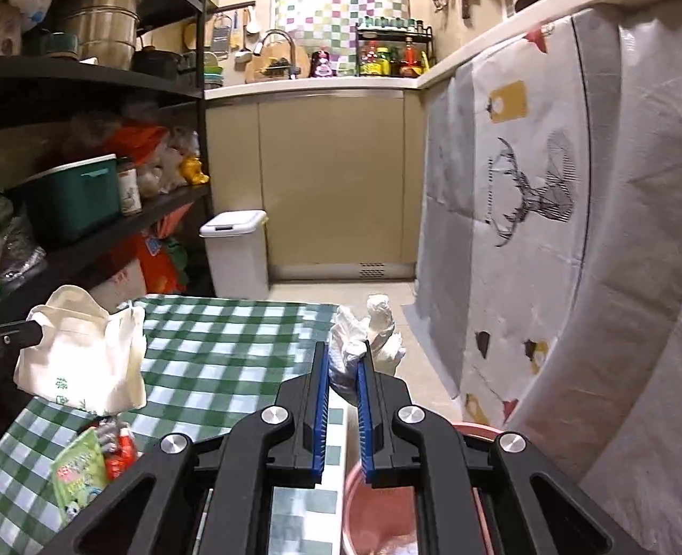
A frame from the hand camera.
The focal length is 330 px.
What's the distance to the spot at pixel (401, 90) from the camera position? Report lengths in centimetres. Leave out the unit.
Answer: 107.2
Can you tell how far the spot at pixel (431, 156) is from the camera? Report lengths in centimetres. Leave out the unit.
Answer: 101.0
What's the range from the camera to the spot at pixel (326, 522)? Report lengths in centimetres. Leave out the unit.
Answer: 23.5
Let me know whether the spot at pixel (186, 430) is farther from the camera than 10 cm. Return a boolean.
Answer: true
